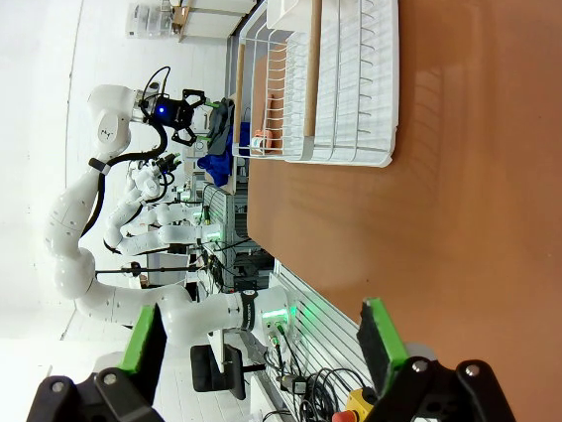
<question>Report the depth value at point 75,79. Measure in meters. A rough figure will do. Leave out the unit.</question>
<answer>3.29</answer>
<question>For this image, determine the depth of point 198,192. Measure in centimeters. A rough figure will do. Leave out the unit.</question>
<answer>299</answer>
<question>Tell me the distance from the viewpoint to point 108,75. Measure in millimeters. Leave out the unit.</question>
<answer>3436</answer>
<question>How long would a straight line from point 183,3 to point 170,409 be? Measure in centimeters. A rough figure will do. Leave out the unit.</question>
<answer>382</answer>
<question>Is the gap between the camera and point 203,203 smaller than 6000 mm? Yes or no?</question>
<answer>yes</answer>
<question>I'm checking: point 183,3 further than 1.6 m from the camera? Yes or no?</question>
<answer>yes</answer>
